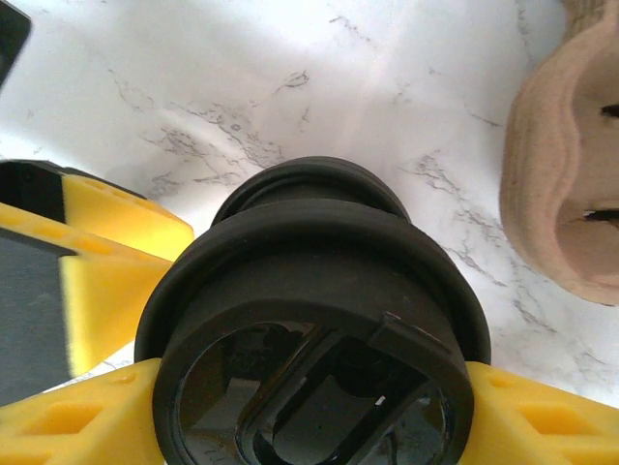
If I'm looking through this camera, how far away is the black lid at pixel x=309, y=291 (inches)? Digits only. 2.7
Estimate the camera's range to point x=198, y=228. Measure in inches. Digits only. 9.4
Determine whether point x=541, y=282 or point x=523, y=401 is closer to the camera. point x=523, y=401
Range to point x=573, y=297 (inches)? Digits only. 8.3
